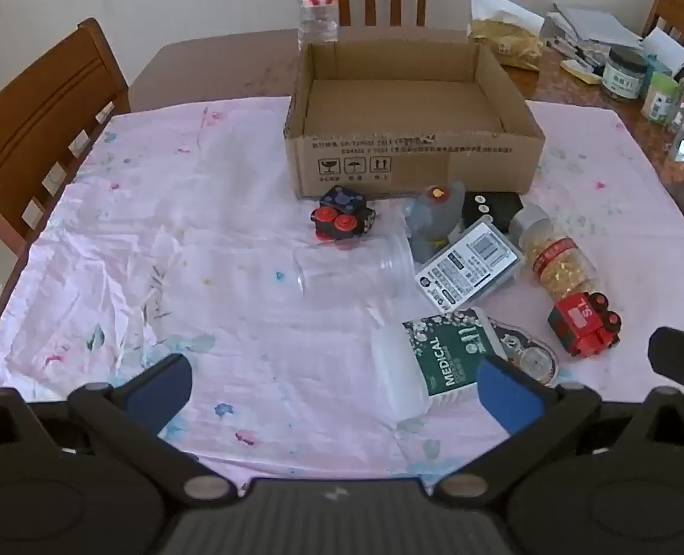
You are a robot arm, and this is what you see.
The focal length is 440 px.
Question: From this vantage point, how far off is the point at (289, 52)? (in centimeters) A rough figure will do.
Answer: I'd estimate 68 centimeters.

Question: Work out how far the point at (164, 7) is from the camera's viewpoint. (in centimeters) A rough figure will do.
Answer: About 122 centimeters from the camera.

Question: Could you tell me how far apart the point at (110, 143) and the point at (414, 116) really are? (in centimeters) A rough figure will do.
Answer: Just about 41 centimeters.

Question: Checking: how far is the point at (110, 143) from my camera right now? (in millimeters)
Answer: It's 530 millimeters away.

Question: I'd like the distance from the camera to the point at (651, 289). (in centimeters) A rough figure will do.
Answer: It's about 35 centimeters away.

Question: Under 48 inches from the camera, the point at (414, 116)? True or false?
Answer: true

